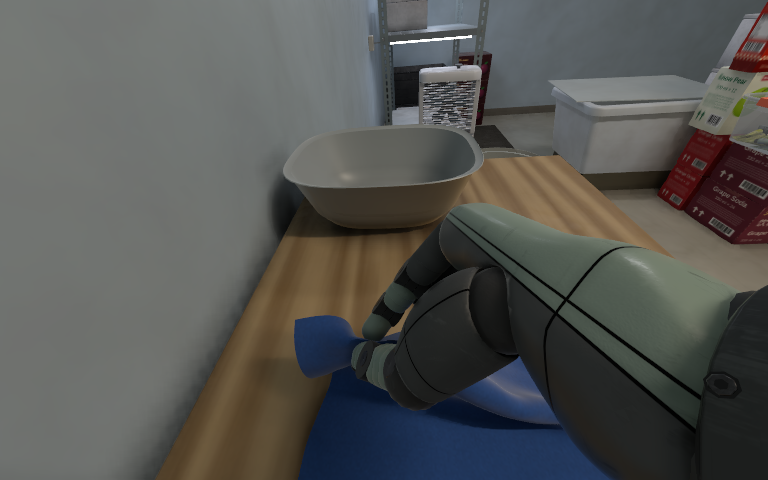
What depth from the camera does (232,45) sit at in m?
0.355

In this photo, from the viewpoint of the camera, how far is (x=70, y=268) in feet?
0.585

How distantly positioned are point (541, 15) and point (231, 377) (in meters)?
3.785

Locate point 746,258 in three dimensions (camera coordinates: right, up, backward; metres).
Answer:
(1.716, -0.088, -1.320)

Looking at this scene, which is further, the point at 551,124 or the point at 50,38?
the point at 551,124

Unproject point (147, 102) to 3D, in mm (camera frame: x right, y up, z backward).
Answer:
(-199, 116, -235)

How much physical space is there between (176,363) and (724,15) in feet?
15.661

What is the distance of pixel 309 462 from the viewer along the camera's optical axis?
0.693 feet

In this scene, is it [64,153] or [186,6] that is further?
[186,6]

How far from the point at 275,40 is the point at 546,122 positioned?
330.5 centimetres

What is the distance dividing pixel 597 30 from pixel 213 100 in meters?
3.898

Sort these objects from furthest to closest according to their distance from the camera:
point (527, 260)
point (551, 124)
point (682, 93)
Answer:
point (551, 124), point (682, 93), point (527, 260)

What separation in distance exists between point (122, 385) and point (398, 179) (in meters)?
0.476

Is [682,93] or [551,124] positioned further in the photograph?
[551,124]

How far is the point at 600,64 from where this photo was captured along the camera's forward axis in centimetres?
295.6

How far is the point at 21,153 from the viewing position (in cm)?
15.7

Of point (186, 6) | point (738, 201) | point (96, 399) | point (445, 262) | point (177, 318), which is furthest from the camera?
point (738, 201)

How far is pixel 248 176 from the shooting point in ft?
1.259

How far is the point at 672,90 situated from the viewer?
1629 millimetres

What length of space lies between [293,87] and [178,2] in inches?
11.36

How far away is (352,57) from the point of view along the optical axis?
1.211m

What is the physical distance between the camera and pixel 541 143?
100.90 inches

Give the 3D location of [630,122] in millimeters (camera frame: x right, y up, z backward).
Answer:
(1381, 658, -1562)
